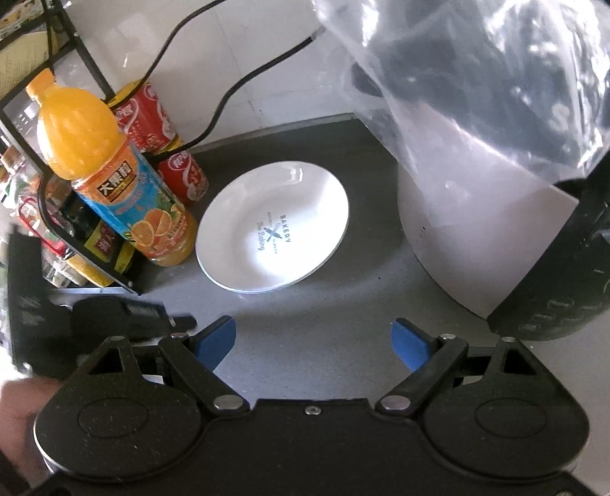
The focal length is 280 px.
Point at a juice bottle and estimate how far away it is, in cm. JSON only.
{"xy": [85, 148], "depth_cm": 18.5}
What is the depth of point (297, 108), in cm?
34.9
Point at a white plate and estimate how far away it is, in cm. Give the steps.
Position in the image: (274, 226)
Opposite edges: (198, 260), (345, 193)
Size in the image = √((345 - 198)² + (260 - 193)²) = 162 px
True size ≈ 17.3 cm
Depth = focal length × true size / size in the image = 280 × 17.3 / 162 = 29.9 cm
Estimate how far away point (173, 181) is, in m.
0.353
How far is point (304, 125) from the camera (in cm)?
36.0
